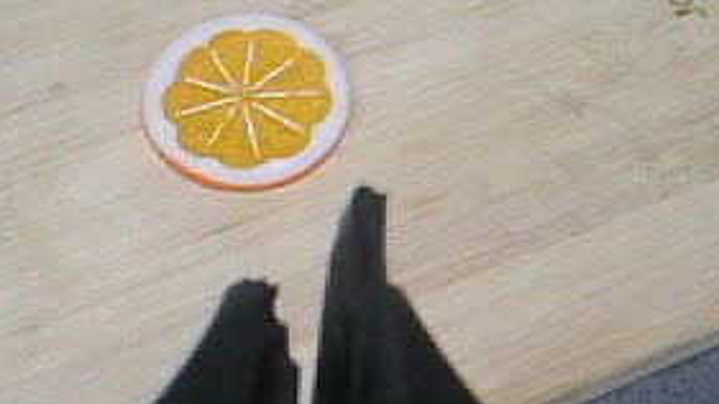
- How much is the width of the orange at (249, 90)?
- About 5.6 centimeters
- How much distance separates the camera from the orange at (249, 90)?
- About 34.3 centimeters
